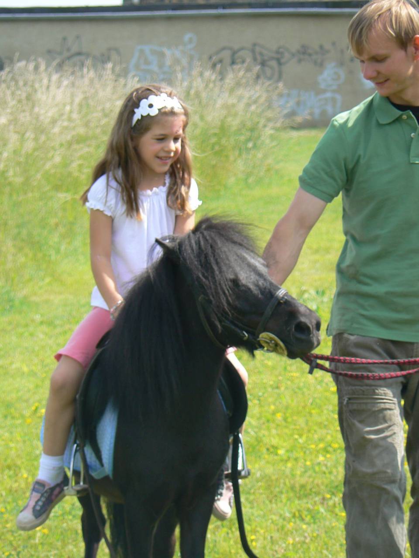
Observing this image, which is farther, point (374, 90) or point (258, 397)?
point (374, 90)

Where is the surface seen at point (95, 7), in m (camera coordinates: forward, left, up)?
(44.78, 3.46, 8.27)

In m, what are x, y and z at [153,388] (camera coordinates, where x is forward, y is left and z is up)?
(5.64, 0.22, -0.42)

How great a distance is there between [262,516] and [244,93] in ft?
77.1

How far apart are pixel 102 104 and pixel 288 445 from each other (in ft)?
47.5

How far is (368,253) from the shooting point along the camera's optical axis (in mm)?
6133

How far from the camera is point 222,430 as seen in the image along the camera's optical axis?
612cm

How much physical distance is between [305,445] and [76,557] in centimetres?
264

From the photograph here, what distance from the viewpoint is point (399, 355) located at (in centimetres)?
620

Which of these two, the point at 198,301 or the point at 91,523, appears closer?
the point at 198,301

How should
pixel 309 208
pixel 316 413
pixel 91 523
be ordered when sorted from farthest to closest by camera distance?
1. pixel 316 413
2. pixel 91 523
3. pixel 309 208

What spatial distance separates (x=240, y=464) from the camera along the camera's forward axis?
714cm

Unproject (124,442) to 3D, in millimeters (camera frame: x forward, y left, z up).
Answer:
(5937, 343, -662)

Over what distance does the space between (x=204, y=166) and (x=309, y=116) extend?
14.2 meters

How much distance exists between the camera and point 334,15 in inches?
1719

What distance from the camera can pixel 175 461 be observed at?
5750 mm

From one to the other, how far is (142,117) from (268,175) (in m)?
22.8

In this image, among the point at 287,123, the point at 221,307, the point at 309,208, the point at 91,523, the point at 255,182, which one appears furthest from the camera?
the point at 287,123

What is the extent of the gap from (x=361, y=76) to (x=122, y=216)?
121 feet

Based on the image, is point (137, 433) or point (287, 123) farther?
point (287, 123)

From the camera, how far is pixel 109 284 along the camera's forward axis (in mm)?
6699

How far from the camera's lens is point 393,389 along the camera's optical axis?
6.03 meters

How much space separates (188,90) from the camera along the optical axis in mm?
29250
